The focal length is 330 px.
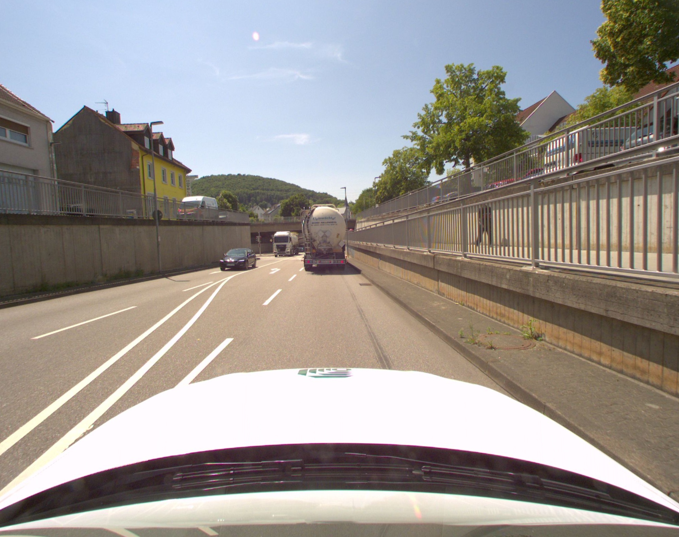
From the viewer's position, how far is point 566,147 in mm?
9032

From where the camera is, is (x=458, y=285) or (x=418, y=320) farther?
(x=458, y=285)

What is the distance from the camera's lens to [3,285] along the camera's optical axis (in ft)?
30.5

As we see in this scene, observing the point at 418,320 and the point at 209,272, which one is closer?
the point at 418,320

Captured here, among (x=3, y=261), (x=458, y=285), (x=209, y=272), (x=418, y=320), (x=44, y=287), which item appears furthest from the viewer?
(x=209, y=272)

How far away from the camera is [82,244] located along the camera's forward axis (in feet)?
40.9

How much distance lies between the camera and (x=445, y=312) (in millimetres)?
6800

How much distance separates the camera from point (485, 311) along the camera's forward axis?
20.9 feet

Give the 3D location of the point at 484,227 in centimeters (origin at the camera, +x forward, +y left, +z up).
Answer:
(640, -274, 78)

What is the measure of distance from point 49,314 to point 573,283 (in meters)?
10.3

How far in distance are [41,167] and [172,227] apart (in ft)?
28.6

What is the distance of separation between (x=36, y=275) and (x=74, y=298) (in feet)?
6.48

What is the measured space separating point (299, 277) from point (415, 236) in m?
7.03

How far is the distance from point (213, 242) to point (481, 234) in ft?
82.9

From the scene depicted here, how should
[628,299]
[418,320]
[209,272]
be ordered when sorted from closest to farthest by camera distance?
[628,299]
[418,320]
[209,272]

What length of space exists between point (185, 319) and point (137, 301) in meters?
3.60

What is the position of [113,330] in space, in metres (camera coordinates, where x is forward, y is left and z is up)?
(6.04, 4.26, -1.15)

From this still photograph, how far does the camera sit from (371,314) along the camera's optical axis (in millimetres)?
7456

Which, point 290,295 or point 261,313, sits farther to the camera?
point 290,295

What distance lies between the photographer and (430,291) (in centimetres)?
951

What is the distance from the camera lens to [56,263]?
11.2 m

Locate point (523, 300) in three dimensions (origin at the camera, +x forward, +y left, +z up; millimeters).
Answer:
(5160, -2751, -452)

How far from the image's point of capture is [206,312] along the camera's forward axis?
771 centimetres
